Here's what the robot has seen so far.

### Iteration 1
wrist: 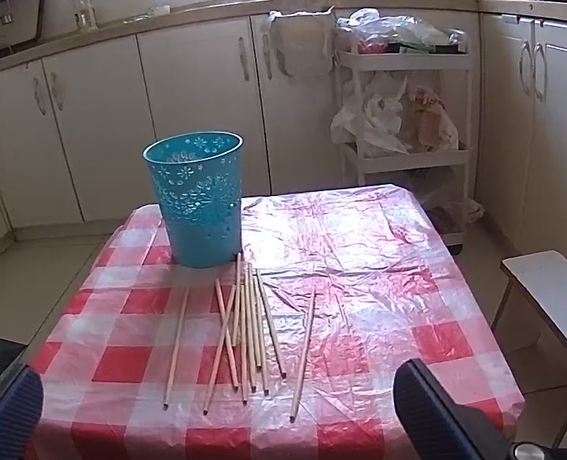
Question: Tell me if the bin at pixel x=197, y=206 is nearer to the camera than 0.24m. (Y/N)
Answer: N


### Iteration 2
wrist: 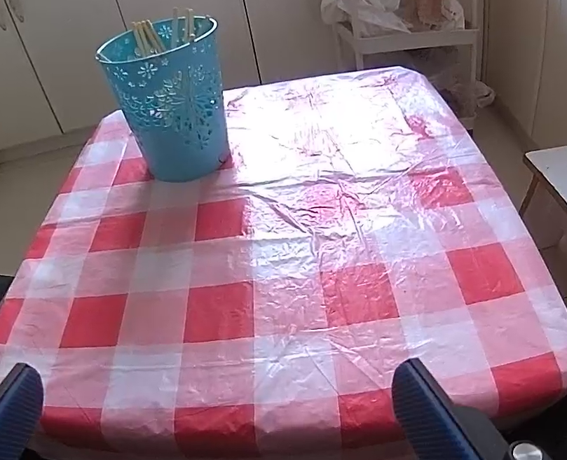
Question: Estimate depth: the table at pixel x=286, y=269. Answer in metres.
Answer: 0.36m

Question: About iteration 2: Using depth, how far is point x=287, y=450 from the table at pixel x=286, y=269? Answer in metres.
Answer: 0.15m

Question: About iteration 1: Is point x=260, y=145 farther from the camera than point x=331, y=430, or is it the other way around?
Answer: Point x=260, y=145

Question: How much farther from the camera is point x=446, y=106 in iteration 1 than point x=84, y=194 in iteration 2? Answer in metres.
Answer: 0.77m

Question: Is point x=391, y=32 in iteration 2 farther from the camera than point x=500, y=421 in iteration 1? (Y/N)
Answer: Y

